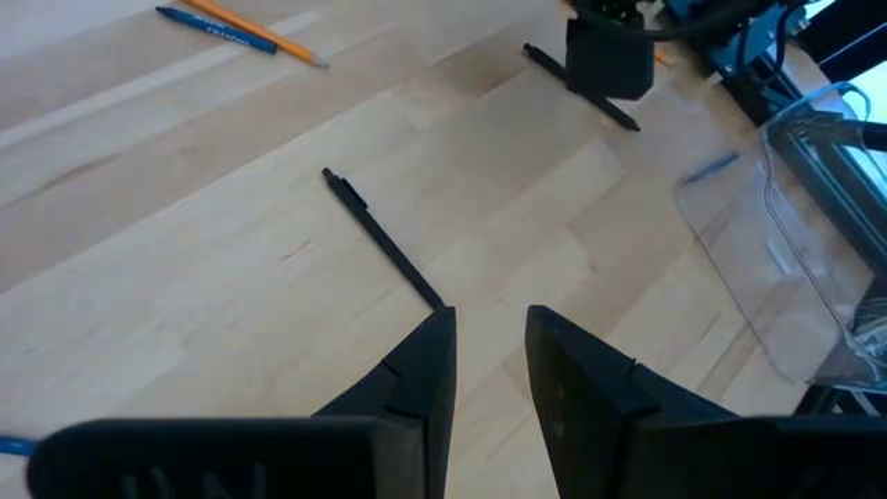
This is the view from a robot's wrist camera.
The gripper's remaining advance to be level with the pen at [214, 25] is 29 centimetres.
From the lens, the pencil at [241, 25] is about 35 centimetres away.
Aligning the claw with the pen at [214, 25] in the gripper's own frame takes 19 centimetres left and 10 centimetres up.
With respect to the fingers, the pencil at [241, 25] is located on the left.
In the gripper frame, the vertical correction needed to align with the pencil at [241, 25] is 10 centimetres up.
